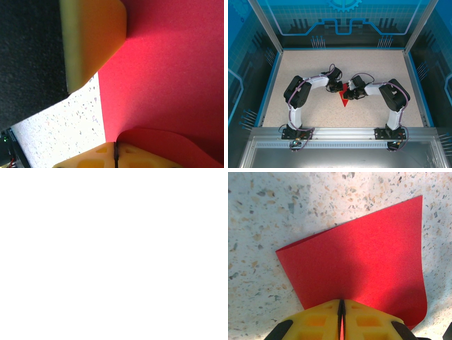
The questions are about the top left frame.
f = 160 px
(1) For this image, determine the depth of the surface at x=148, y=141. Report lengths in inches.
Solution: Roughly 2.9 in
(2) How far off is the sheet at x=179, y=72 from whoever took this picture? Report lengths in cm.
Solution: Roughly 5.9 cm
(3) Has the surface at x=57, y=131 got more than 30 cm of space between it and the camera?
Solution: Nope
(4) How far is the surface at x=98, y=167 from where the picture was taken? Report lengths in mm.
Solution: Roughly 69 mm
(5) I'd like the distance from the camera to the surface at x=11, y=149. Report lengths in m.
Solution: Roughly 0.359 m
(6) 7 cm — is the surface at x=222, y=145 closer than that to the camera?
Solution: Yep
